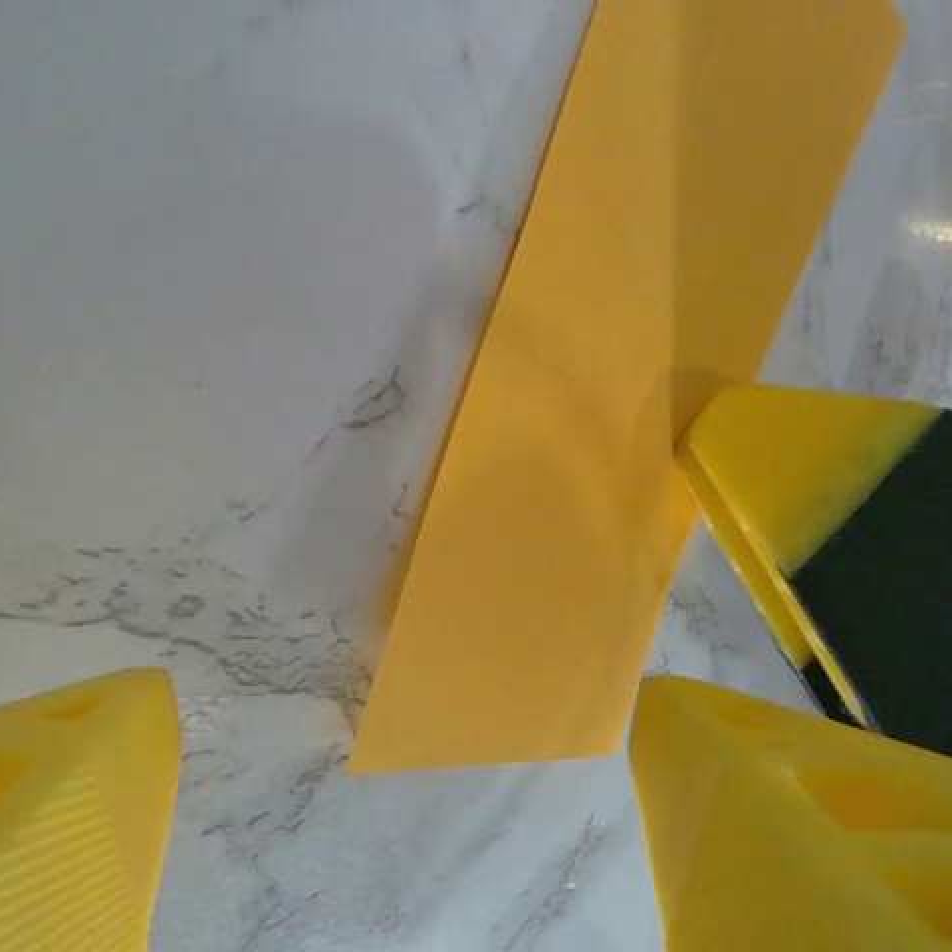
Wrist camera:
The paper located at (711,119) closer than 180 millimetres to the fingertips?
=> Yes
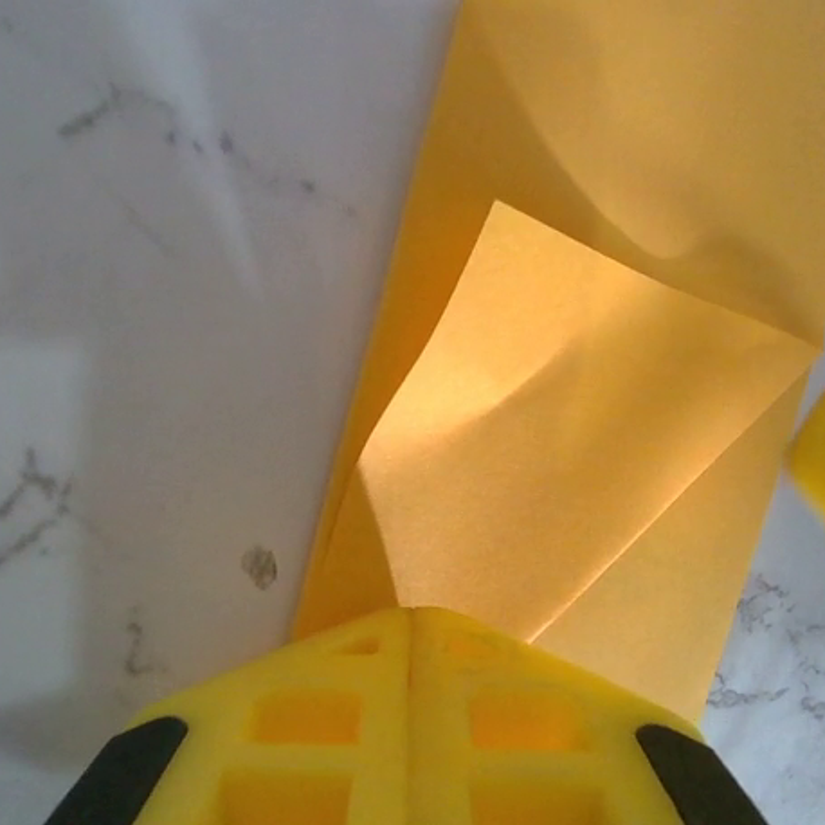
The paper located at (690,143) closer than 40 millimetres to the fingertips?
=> No
